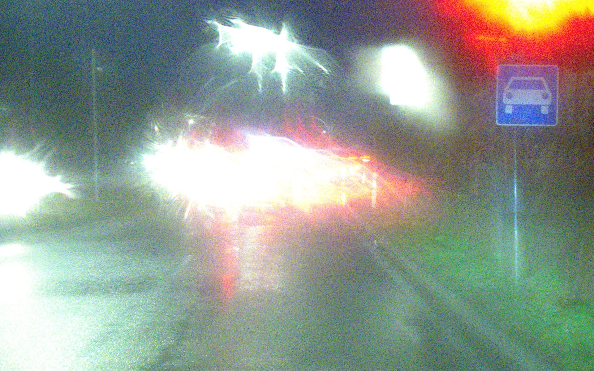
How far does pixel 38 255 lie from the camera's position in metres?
16.3

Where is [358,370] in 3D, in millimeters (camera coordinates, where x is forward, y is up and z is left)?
(7786, -1378, -464)

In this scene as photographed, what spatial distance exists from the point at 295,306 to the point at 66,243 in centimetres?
873

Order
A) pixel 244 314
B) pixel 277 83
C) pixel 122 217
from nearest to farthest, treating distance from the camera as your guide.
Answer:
pixel 244 314
pixel 122 217
pixel 277 83

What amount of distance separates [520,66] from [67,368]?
687 centimetres

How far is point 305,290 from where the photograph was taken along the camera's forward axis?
1260 centimetres

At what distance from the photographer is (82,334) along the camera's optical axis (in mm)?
9440

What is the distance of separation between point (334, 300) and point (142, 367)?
13.5ft

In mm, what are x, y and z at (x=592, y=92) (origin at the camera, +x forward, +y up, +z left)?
(10291, 858, -2889)

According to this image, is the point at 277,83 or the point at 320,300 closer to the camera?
the point at 320,300

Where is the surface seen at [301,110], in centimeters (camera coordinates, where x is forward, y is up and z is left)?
(7126, 474, -46)

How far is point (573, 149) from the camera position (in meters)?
10.4

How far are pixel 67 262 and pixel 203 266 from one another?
7.29ft

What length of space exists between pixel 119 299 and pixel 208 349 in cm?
314

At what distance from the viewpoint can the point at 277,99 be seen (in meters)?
71.2

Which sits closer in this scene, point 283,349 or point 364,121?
point 283,349

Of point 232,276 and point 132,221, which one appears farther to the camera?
point 132,221

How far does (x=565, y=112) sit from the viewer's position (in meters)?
10.3

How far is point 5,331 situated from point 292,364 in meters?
2.77

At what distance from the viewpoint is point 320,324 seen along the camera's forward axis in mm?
10053

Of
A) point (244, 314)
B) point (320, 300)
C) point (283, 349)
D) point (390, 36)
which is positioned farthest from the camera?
point (390, 36)

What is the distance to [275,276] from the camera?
14000mm

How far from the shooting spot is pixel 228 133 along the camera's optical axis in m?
71.3
